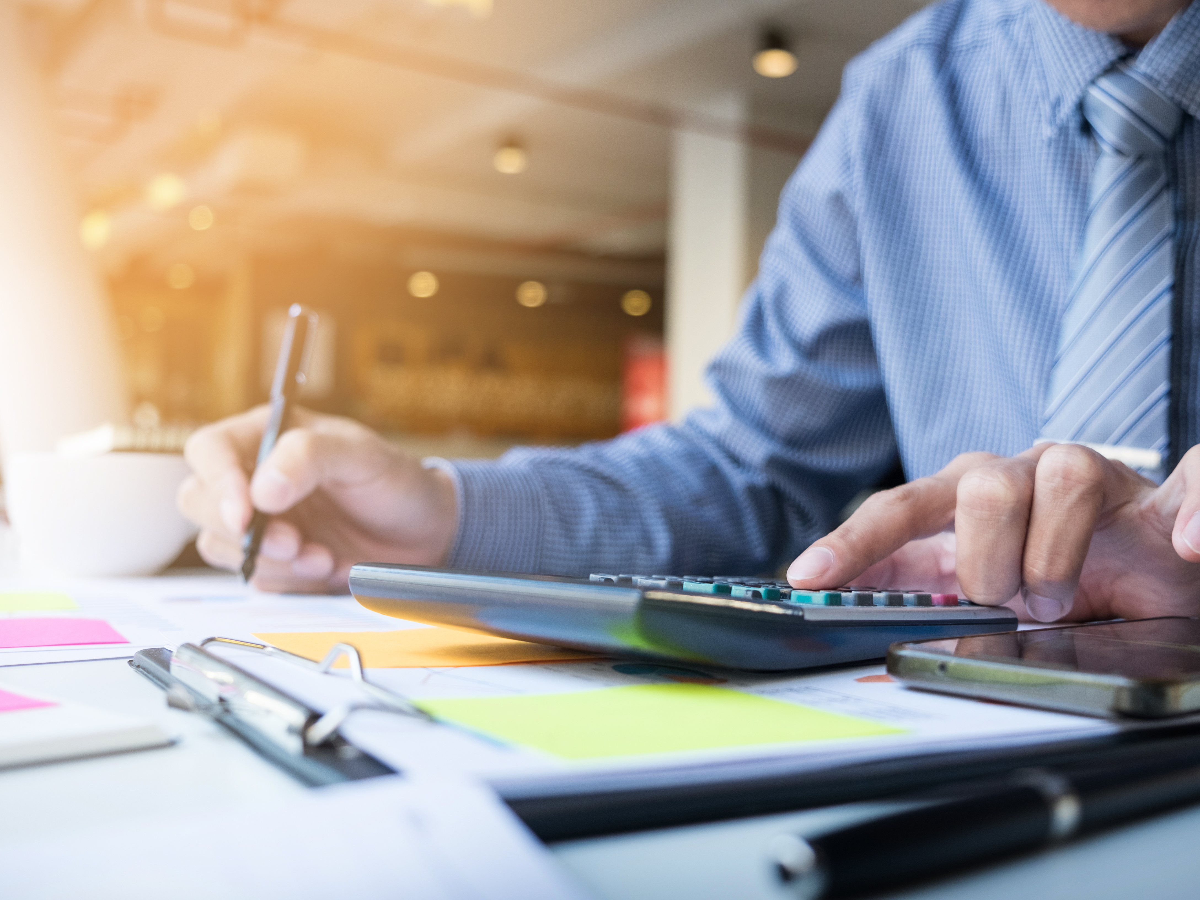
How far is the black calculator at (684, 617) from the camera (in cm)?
41.4
